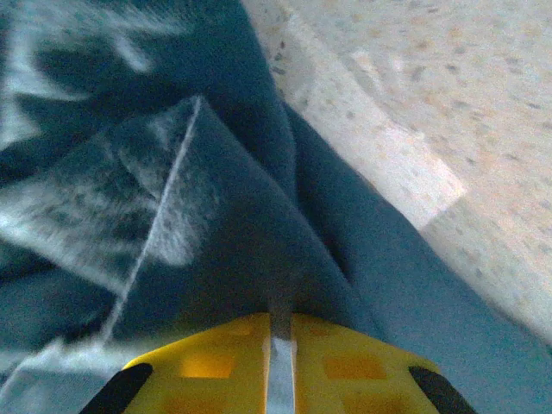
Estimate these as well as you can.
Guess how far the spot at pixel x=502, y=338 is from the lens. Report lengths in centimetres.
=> 13.6 centimetres
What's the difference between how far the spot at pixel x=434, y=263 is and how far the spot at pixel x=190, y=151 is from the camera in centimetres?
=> 3.6 centimetres
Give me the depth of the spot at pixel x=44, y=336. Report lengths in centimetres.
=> 9.8 centimetres
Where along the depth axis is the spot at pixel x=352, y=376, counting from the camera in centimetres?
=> 6.4 centimetres
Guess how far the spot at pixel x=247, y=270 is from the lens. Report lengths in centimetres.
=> 9.0 centimetres
